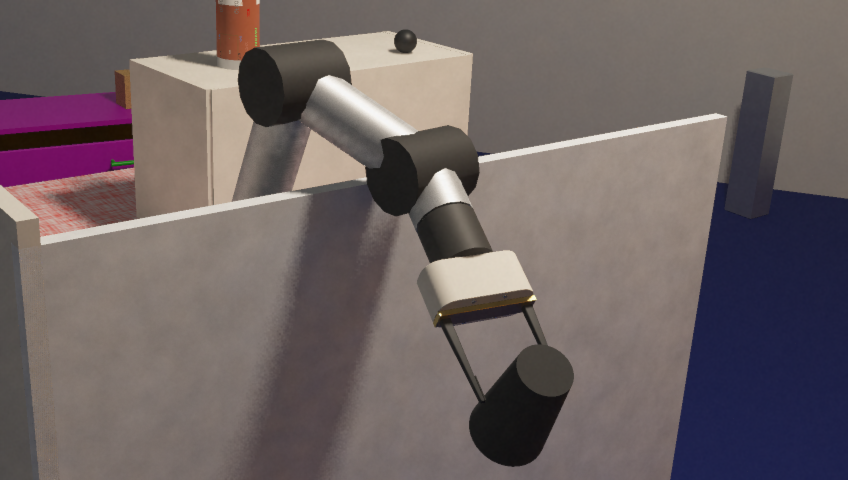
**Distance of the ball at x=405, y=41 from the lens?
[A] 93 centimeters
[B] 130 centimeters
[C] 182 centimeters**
[C]

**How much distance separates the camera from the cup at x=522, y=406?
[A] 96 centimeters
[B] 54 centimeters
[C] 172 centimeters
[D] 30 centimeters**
[A]

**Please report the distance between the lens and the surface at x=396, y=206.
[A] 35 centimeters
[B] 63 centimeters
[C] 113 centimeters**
[C]

